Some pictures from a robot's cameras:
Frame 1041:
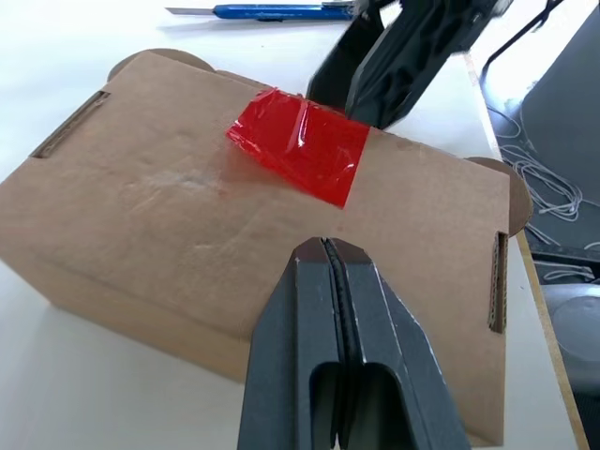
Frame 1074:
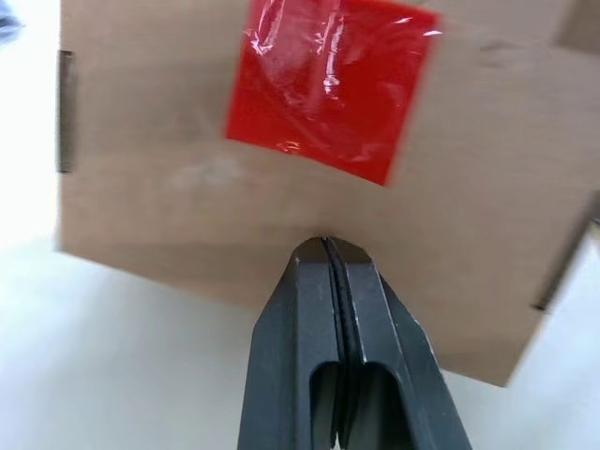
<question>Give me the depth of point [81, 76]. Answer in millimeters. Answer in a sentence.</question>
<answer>I'd say 93 millimeters.</answer>
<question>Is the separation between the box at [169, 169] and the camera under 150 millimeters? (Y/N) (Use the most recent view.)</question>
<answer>Y</answer>
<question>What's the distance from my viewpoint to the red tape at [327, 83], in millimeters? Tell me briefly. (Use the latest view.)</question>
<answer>Close to 82 millimeters.</answer>
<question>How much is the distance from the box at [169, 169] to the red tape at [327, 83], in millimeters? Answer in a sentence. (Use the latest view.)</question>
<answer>The distance is about 45 millimeters.</answer>
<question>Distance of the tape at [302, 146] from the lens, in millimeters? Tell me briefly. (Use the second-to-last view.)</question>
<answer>About 118 millimeters.</answer>
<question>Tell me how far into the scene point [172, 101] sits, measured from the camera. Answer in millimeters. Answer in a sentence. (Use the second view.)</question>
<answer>The camera is 91 millimeters from point [172, 101].</answer>
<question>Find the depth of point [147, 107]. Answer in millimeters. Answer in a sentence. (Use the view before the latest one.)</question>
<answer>Point [147, 107] sits about 136 millimeters away.</answer>
